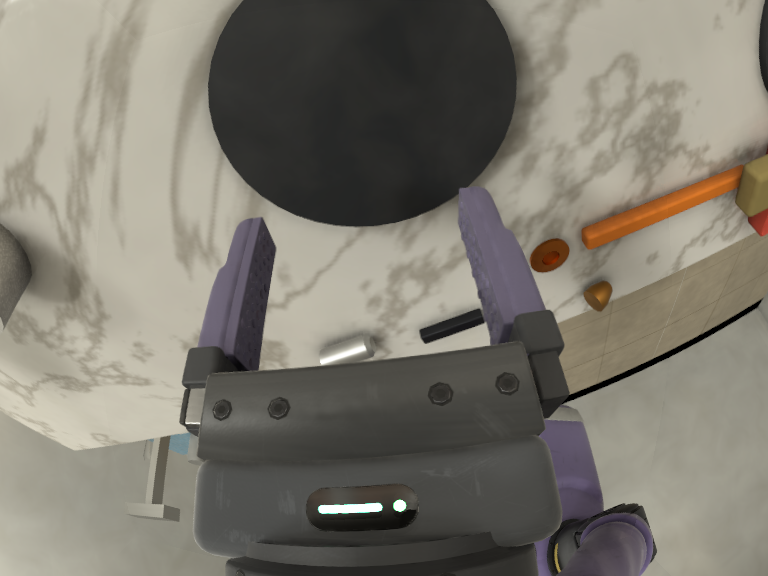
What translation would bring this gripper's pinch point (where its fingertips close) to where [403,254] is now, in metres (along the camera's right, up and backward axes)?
(0.022, -0.001, -0.136)

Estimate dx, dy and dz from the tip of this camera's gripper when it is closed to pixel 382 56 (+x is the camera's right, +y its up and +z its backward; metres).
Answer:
(0.007, 0.075, -0.008)

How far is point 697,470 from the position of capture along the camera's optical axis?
6.746ft

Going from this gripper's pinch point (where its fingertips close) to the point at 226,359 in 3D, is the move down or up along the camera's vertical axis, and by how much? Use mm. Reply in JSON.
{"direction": "down", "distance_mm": 44}

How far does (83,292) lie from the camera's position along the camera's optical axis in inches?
9.85

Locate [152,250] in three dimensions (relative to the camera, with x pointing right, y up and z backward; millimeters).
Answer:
(-170, 28, -231)

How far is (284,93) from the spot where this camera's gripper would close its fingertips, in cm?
7.4

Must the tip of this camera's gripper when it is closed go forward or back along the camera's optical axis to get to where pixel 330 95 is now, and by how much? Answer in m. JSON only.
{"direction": "forward", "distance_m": 0.020}

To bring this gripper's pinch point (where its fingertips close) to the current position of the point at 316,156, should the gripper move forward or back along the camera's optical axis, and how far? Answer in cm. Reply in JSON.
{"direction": "forward", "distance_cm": 4.3}

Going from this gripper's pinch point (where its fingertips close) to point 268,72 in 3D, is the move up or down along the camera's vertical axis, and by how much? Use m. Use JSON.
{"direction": "up", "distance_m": 0.070}

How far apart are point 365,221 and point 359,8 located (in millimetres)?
117

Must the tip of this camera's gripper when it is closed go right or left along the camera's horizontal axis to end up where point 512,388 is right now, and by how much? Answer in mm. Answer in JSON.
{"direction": "right", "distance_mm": 32}

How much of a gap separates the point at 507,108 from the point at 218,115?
142 mm

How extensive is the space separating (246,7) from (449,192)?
0.464 ft

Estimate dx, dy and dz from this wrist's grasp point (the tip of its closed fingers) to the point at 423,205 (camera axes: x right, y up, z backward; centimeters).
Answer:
(3.0, 2.2, -7.5)

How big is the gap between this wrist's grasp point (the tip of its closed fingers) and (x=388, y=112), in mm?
64

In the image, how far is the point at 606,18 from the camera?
0.140m

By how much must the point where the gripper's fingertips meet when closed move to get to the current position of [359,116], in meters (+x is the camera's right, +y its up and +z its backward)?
(-0.004, 0.055, -0.029)

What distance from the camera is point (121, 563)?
5.027 feet

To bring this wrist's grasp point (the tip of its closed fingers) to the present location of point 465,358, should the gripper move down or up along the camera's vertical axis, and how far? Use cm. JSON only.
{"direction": "down", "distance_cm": 3.9}
